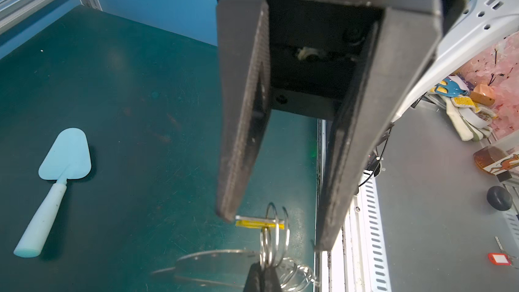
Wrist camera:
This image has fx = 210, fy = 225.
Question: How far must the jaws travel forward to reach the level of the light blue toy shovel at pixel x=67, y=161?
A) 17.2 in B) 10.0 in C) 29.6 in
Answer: B

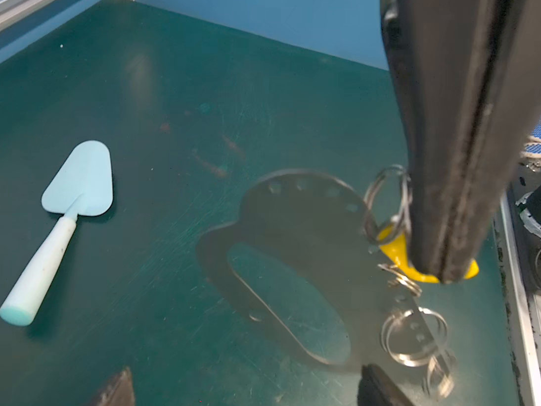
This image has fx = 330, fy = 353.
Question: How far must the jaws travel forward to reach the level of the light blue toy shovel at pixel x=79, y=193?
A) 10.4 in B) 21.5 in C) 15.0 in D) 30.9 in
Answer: A

